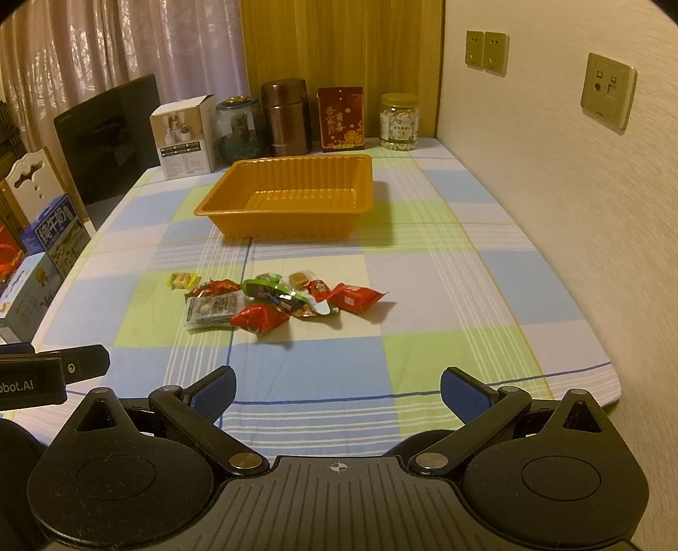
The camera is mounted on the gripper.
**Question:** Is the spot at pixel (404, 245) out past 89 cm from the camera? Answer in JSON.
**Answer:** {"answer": false}

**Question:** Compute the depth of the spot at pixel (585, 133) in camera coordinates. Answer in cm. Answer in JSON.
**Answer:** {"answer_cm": 28.9}

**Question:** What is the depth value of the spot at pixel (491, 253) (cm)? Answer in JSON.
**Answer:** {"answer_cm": 44.7}

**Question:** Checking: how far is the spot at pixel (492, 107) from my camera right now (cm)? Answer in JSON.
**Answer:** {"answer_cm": 50.4}

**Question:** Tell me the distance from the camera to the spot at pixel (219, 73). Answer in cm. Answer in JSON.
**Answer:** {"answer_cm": 124.3}

